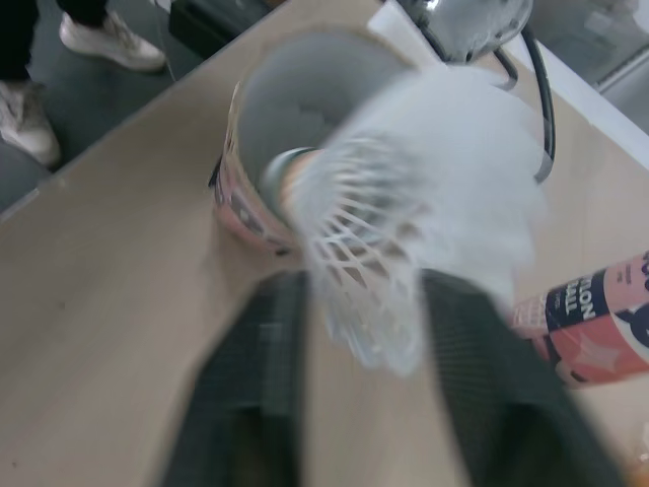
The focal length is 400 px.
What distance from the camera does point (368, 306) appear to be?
0.361 ft

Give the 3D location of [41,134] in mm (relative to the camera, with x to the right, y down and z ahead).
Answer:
(-653, -255, 900)

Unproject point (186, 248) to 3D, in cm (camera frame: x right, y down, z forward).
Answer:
(-8.2, 0.1, 23.3)

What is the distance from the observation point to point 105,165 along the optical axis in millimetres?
219

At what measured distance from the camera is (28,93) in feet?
2.893

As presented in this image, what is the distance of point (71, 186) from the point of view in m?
0.206

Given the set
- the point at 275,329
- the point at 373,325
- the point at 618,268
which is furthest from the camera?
the point at 618,268

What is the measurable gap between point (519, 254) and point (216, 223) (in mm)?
176

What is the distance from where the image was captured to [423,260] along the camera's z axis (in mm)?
108

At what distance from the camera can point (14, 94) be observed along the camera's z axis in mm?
863

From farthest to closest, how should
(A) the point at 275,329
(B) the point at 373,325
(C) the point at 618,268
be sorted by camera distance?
(C) the point at 618,268, (B) the point at 373,325, (A) the point at 275,329

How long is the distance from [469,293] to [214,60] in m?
0.260

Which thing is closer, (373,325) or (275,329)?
(275,329)

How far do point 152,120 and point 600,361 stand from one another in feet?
0.965

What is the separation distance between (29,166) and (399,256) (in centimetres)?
107.6

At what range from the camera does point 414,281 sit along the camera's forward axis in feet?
0.338

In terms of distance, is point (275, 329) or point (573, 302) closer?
point (275, 329)

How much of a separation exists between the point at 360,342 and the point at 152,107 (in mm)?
203

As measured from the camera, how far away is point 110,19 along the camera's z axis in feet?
3.501

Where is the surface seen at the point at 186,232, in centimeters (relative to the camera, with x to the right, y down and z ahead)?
(-8.3, -0.8, 23.6)

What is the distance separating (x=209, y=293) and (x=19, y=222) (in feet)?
0.322

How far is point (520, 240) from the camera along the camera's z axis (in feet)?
0.395
